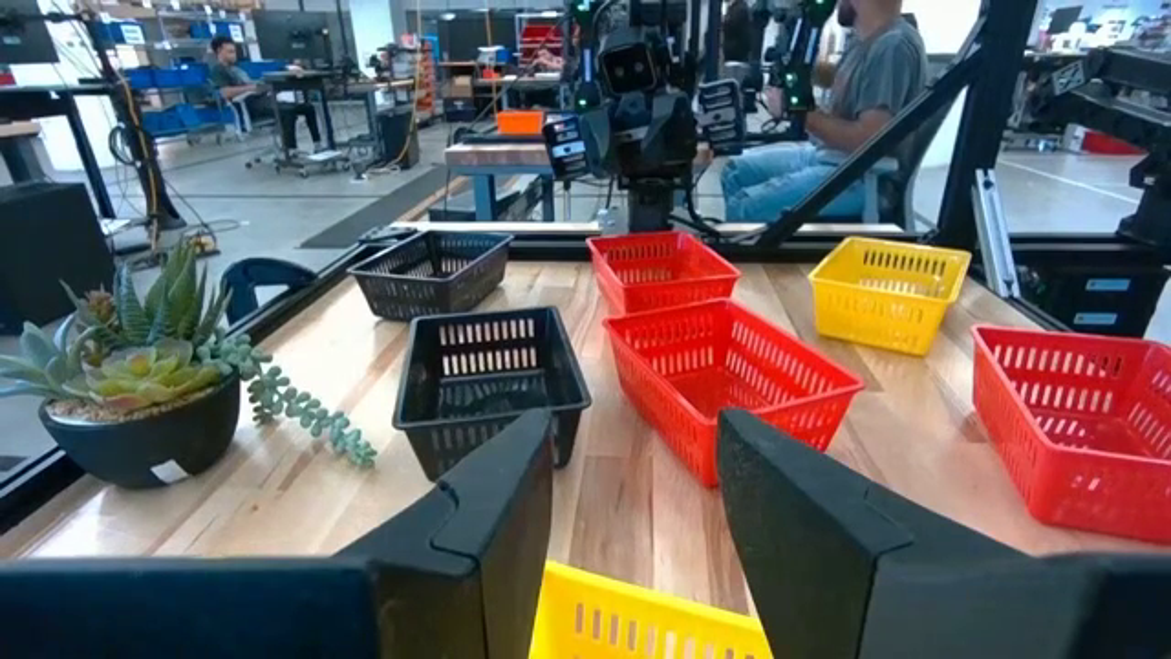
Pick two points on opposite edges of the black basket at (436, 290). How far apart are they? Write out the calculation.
Actual span ≈ 15.6 cm
Edge pixels: (359, 284), (506, 262)
Span in the image = √((506 - 359)² + (284 - 262)²) = 149 px
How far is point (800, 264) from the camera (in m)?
0.71
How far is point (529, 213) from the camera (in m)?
2.24
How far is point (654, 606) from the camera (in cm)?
21.3
